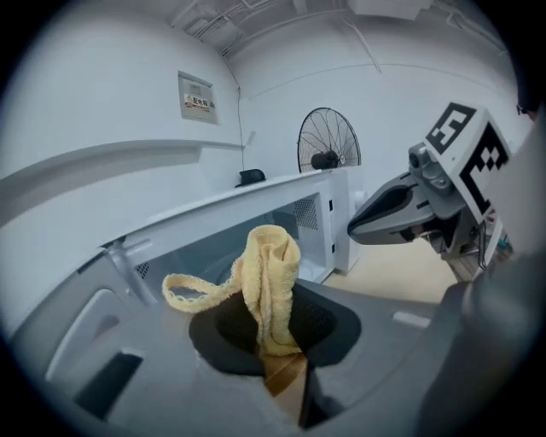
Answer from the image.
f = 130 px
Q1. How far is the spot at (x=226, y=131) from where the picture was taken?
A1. Somewhere near 49.3 in.

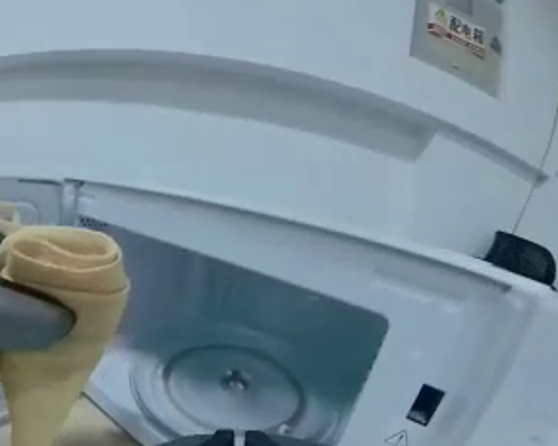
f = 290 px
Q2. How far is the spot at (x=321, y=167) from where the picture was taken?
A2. Somewhere near 46.4 in.

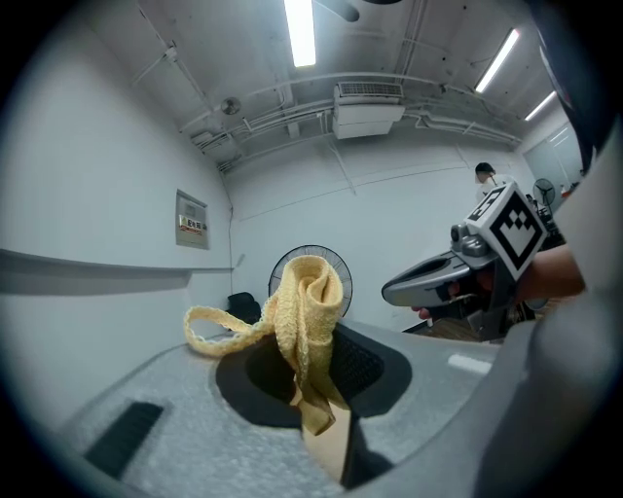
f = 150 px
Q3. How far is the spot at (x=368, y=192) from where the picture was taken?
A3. Somewhere near 73.2 in.

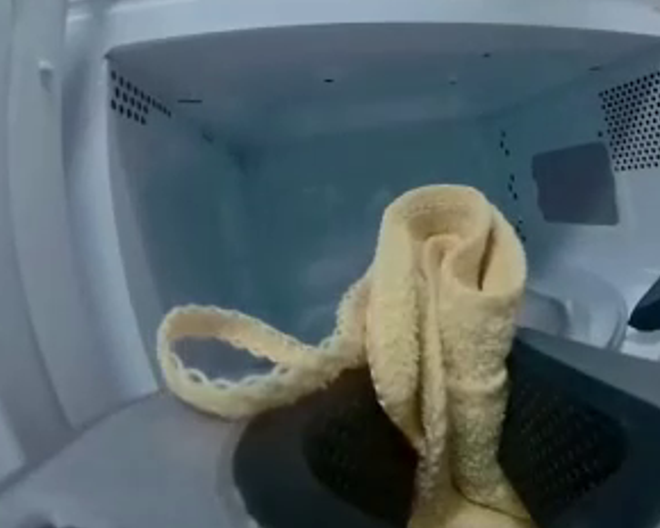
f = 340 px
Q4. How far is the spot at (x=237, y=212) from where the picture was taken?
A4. Somewhere near 13.4 in.

